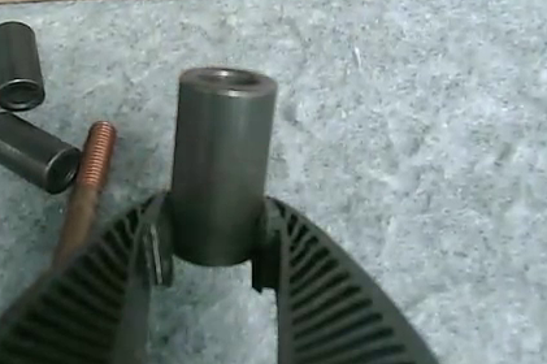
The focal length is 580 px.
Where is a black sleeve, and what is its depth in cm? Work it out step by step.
Position in the image: (224, 159)
Edges: (206, 265), (230, 67)
Span in the image = √((230 − 206)² + (265 − 67)²) = 199 px
Actual span ≈ 3.8 cm
Depth = focal length × actual span / span in the image = 580 × 3.8 / 199 = 11.1 cm
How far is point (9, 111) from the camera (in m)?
0.23
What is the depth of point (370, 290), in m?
0.09
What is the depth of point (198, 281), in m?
0.18
